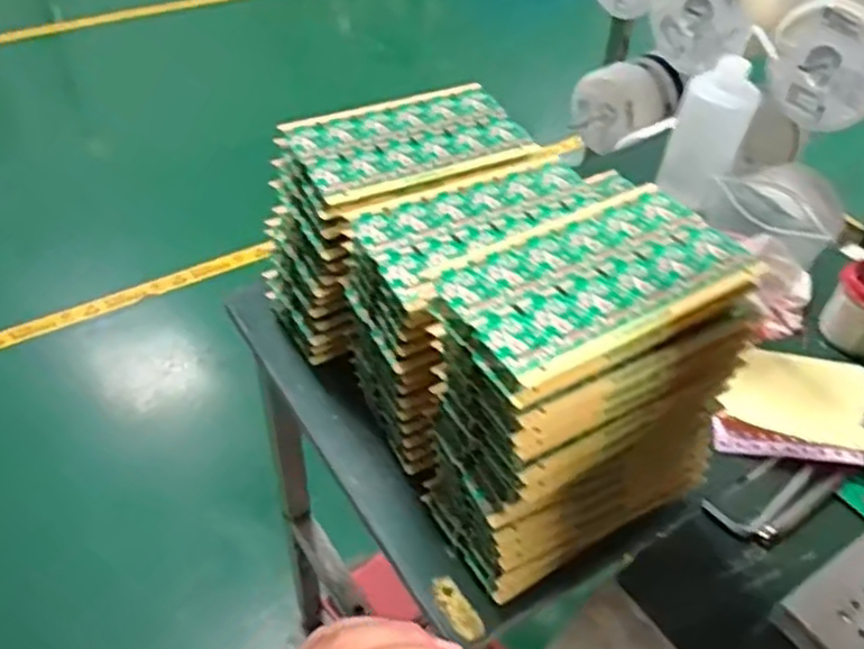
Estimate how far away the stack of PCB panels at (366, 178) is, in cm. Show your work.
Edge pixels: (492, 97), (278, 320)
Actual span ≈ 25.8 cm
Span in pixels = √((492 − 278)² + (320 − 97)²) = 309 px
Focal length ≈ 780 px
Distance = focal length × actual span / span in pixels = 780 × 25.8 / 309 = 65.1 cm
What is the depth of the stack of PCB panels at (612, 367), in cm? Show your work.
Edge pixels: (538, 224), (538, 581)
Actual span ≈ 23.1 cm
Span in pixels = 581 − 224 = 357 px
Distance = focal length × actual span / span in pixels = 780 × 23.1 / 357 = 50.5 cm
